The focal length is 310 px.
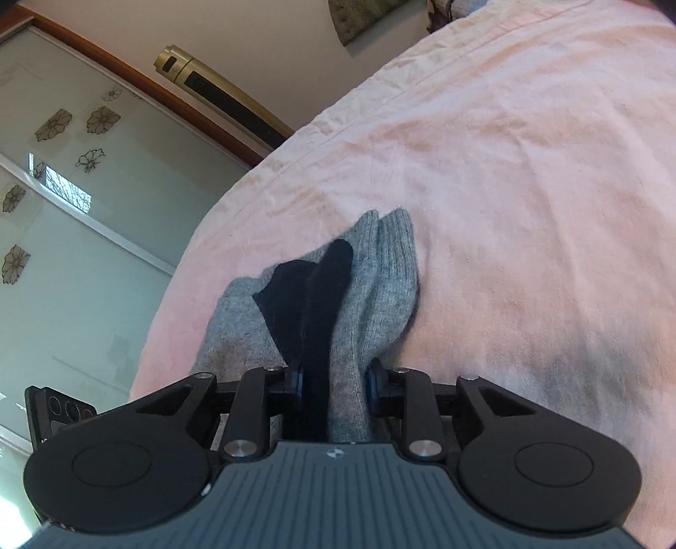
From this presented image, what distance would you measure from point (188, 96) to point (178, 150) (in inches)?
11.18

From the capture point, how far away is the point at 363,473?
0.05 metres

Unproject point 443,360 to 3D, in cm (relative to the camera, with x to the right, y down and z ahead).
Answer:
(4.7, 3.4, 12.7)

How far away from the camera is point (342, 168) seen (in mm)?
301

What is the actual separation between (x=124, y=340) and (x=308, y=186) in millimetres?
831

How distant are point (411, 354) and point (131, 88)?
1651mm

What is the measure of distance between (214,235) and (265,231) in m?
0.25

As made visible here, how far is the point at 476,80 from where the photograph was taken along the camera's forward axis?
0.674 feet

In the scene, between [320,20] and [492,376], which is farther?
[320,20]

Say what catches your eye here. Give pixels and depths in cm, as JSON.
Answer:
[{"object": "ribbed cuffs", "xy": [384, 228], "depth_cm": 17.4}]

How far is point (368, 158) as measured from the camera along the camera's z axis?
274 mm

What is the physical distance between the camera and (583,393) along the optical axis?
2.98 inches

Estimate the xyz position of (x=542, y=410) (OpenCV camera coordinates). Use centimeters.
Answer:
(5.3, 3.3, 6.3)

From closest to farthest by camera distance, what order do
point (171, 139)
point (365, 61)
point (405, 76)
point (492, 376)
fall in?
point (492, 376)
point (405, 76)
point (365, 61)
point (171, 139)

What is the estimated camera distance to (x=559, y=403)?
81mm

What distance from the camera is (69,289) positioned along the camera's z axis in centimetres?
71.2

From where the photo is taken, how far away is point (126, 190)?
95.8cm

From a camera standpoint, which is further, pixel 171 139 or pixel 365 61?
pixel 171 139
